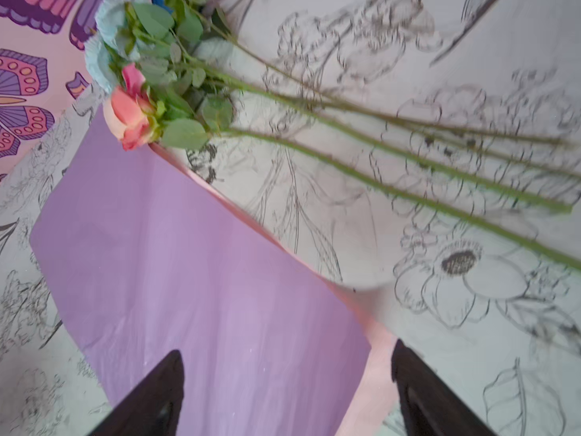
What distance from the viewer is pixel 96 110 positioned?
1.488 ft

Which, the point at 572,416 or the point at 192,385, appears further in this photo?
the point at 192,385

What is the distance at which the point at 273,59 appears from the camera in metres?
0.31

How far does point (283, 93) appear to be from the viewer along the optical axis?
0.29m

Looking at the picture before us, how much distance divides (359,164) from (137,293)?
29.7 cm

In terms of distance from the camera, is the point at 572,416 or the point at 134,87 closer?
the point at 572,416

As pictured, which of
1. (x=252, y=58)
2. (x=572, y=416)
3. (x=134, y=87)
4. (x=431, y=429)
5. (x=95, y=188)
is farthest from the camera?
(x=95, y=188)

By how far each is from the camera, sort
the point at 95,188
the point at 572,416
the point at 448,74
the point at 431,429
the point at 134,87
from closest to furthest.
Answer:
the point at 431,429
the point at 572,416
the point at 448,74
the point at 134,87
the point at 95,188

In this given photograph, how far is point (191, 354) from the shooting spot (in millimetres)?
283

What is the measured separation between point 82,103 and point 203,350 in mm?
476

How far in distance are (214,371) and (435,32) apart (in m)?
0.36

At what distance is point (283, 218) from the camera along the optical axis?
26.6 cm

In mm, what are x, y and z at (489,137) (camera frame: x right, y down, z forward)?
(150, -57, 203)

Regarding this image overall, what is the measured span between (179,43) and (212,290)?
29.5 centimetres

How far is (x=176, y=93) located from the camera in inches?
12.39

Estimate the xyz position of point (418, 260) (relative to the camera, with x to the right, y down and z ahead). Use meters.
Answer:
(0.099, 0.031, 0.210)

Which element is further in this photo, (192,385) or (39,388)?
(39,388)

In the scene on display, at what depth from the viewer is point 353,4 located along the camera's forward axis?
27.4cm

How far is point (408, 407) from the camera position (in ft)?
0.28

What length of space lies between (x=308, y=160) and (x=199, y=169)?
0.468 ft

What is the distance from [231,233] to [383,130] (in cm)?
17.7

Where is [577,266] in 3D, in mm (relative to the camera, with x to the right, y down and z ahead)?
(181, 28, 171)

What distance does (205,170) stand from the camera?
1.059 feet
